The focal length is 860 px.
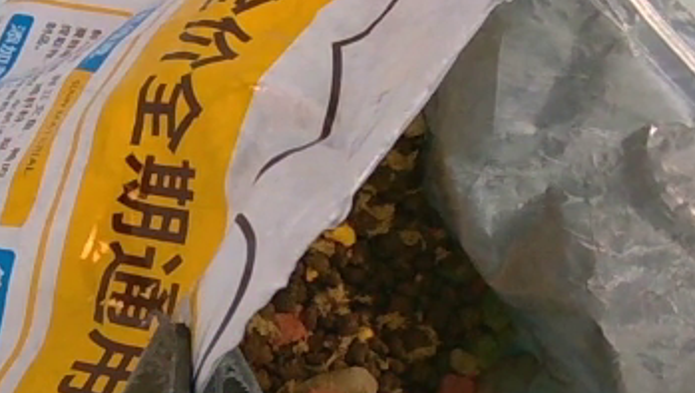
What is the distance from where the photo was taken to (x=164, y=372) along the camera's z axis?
0.113m

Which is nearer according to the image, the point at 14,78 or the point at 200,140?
the point at 200,140

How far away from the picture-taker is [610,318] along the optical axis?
219 mm

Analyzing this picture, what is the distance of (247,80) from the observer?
160 mm

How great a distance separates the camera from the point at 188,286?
0.479 feet

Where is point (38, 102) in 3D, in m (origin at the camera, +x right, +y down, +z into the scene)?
(-0.074, -0.023, 0.199)

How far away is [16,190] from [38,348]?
0.040 metres

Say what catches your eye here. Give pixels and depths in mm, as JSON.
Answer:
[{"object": "open white-orange-pink bag", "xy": [138, 164], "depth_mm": 165}, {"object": "pet food", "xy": [377, 314], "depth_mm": 290}]

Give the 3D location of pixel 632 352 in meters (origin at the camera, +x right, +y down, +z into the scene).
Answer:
(0.068, 0.038, 0.220)

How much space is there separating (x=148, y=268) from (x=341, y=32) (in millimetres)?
57

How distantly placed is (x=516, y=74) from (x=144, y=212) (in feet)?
0.326

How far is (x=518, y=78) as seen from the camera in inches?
8.43

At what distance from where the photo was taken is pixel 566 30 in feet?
0.655

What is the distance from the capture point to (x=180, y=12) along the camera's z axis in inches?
7.31

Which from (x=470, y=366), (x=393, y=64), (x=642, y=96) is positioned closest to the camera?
(x=393, y=64)

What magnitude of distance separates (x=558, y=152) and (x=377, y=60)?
83 millimetres

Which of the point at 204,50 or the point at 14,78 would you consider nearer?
the point at 204,50

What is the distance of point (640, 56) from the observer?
197 millimetres
